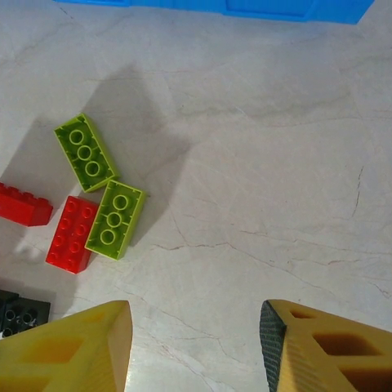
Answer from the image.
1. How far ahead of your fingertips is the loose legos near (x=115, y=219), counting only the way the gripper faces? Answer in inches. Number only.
7.0
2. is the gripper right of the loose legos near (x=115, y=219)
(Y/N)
Y.
